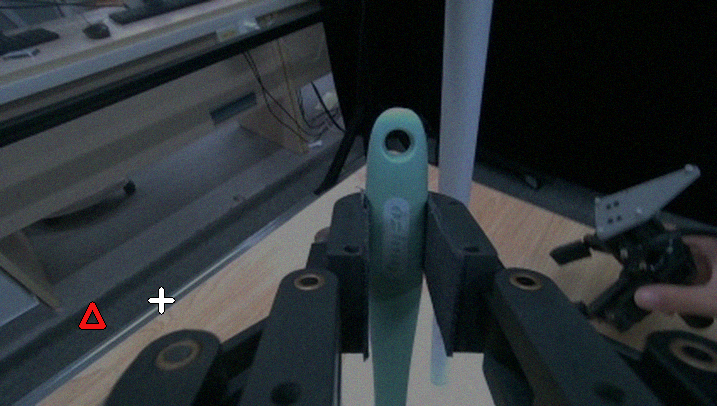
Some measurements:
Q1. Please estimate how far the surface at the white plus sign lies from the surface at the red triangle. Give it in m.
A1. 0.238 m

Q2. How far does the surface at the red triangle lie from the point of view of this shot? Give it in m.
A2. 1.276 m

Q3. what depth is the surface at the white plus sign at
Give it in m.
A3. 1.300 m

